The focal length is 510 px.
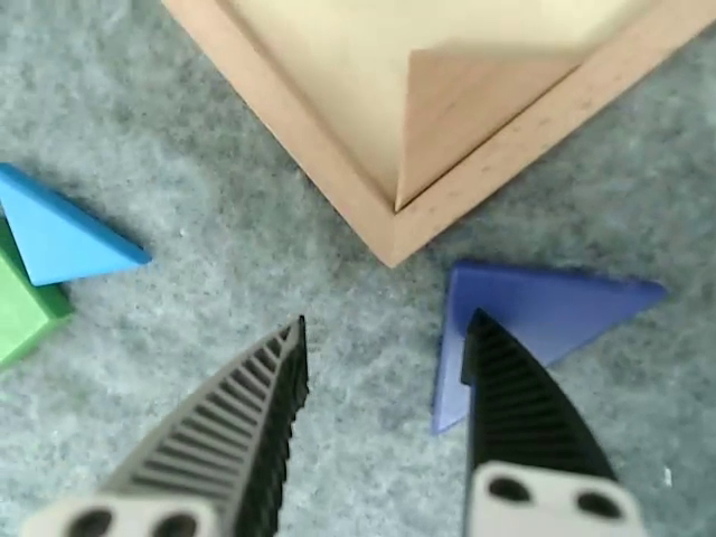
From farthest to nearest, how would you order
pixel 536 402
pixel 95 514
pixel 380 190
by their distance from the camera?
pixel 380 190, pixel 536 402, pixel 95 514

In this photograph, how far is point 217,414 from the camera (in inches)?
3.58

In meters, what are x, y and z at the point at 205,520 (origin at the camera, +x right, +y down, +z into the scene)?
(-0.019, 0.034, 0.068)

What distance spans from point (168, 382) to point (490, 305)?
0.09 meters

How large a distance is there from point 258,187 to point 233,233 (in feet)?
0.05

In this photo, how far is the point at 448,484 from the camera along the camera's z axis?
0.456 feet

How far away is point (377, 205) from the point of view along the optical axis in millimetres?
111

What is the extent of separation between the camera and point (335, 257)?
0.12m

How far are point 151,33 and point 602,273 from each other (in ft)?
0.39

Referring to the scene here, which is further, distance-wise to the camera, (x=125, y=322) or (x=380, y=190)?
(x=125, y=322)

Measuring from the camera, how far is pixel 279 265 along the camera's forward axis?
0.413ft

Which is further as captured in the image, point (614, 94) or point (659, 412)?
point (659, 412)

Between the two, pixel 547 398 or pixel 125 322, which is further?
pixel 125 322

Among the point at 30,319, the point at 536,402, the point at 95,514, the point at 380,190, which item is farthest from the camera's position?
the point at 30,319

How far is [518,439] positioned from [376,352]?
51 millimetres

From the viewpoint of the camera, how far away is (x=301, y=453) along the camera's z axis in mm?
142

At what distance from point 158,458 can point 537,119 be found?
0.09 meters

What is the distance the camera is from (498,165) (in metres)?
0.10

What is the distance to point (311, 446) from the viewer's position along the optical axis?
0.462 feet

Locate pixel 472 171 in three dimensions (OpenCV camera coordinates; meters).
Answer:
(0.026, -0.019, 0.106)

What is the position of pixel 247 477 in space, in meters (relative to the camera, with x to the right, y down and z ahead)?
(-0.015, 0.033, 0.078)

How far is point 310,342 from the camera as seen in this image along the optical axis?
0.13m

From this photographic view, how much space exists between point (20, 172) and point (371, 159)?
0.09 m
